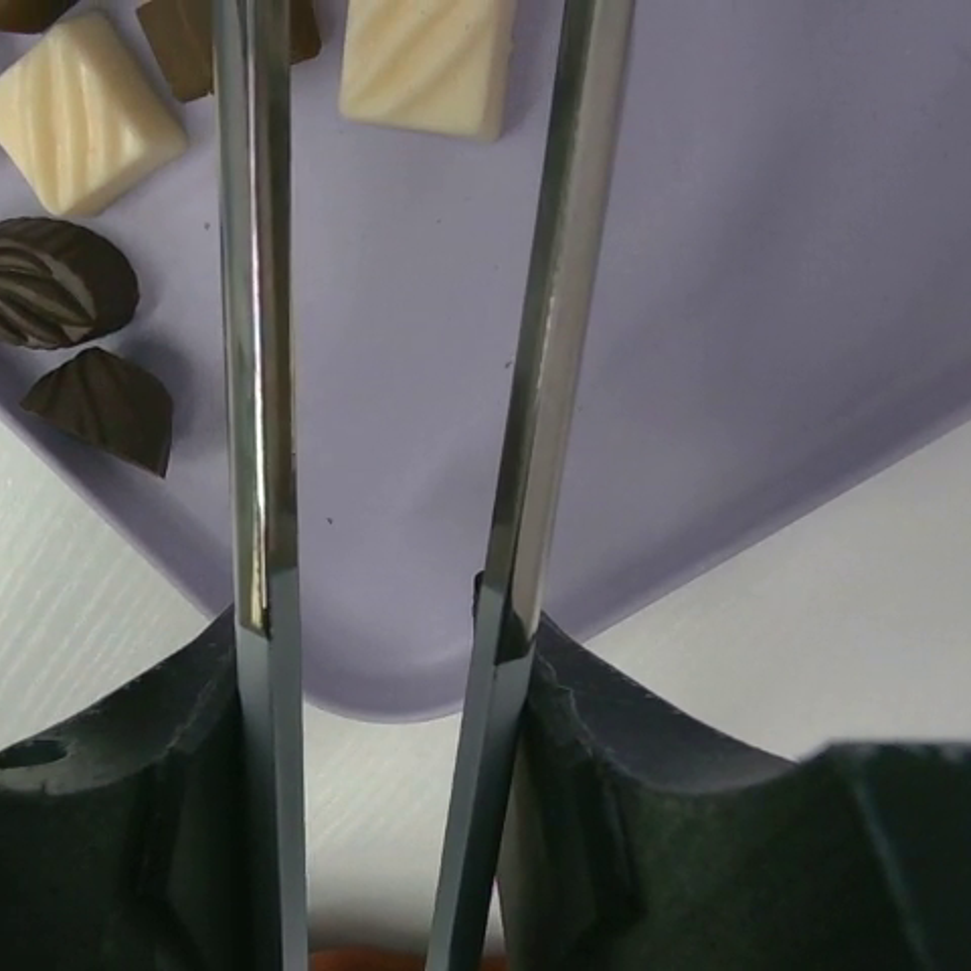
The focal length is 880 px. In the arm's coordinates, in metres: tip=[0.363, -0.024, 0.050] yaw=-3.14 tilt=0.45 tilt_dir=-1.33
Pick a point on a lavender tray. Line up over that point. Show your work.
Lavender tray: at (935, 183)
Spot straight below the gripper: (405, 487)
Offset right in the image ≈ 0.089 m
Offset up in the image ≈ 0.063 m
Image right, in the arm's axes = (cos(yaw), sin(yaw)) = (cos(-3.14), sin(-3.14)) = (-1.000, -0.002)
Image up, in the arm's axes = (-sin(yaw), cos(yaw)) = (0.002, -1.000)
Move = offset right × image right + offset up × image up = 0.089 × (-1.000, -0.002) + 0.063 × (0.002, -1.000) = (-0.089, -0.063) m
Target = tip + move = (0.363, -0.024) + (-0.089, -0.063) = (0.274, -0.087) m
Length of the move = √((-0.089)² + (-0.063)²) = 0.109 m
Lined up already (within 0.02 m)? 0.109 ≥ 0.02, so no
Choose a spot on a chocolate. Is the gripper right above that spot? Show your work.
Chocolate: at (35, 278)
Spot straight below the gripper: (405, 487)
Offset right in the image ≈ -0.068 m
Offset up in the image ≈ 0.045 m
Image right, in the arm's axes = (cos(yaw), sin(yaw)) = (cos(-3.14), sin(-3.14)) = (-1.000, -0.002)
Image up, in the arm's axes = (-sin(yaw), cos(yaw)) = (0.002, -1.000)
Move = offset right × image right + offset up × image up = -0.068 × (-1.000, -0.002) + 0.045 × (0.002, -1.000) = (0.068, -0.045) m
Target = tip + move = (0.363, -0.024) + (0.068, -0.045) = (0.431, -0.069) m
Length of the move = √(0.068² + (-0.045)²) = 0.082 m
Lined up (within 0.02 m)? 0.082 ≥ 0.02, so no
